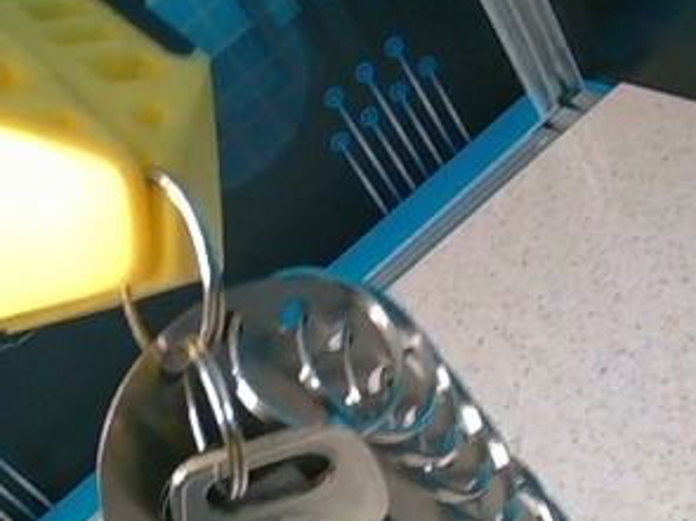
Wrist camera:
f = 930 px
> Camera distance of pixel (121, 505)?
10.8 centimeters.
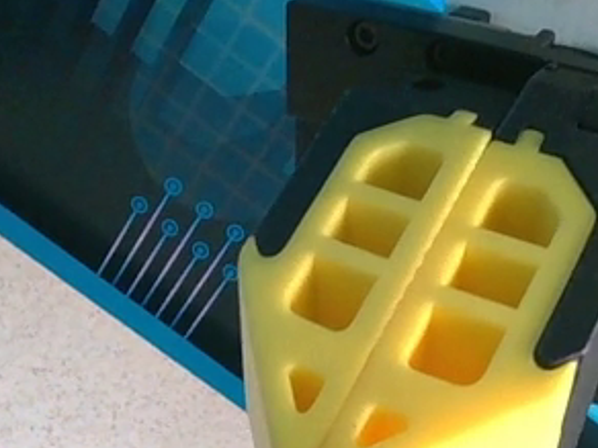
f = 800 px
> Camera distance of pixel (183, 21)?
71.5 centimeters.
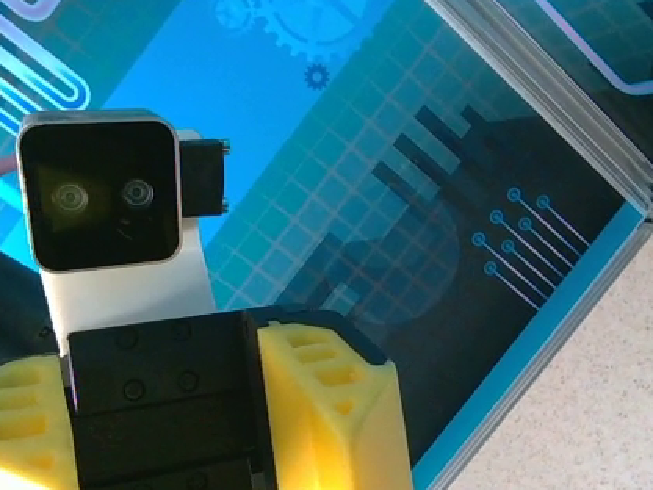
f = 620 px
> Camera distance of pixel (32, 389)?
13.2 centimeters.
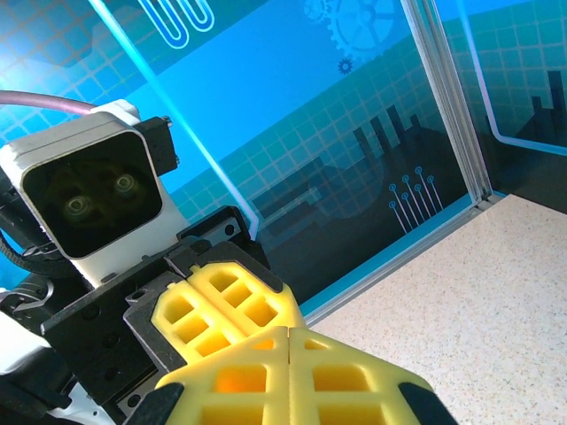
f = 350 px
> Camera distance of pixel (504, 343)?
54.0 centimeters.
